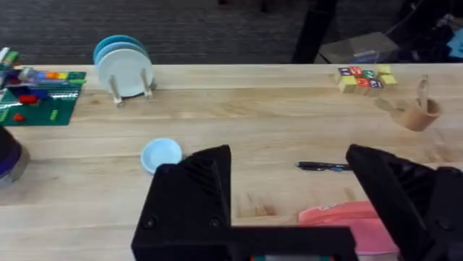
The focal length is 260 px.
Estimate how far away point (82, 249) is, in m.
0.43
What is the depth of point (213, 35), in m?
2.07
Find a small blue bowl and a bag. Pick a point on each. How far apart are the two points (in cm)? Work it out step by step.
Small blue bowl: at (160, 154), depth: about 53.2 cm
Bag: at (347, 217), depth: about 42.7 cm
Gap in the image plane: about 34.3 cm
Depth gap = 53.2 - 42.7 = 10.5 cm
Distance = sqrt(gap in the image plane^2 + depth gap^2) = sqrt(34.3^2 + 10.5^2) = 35.9 cm
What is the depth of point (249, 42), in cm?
204.4
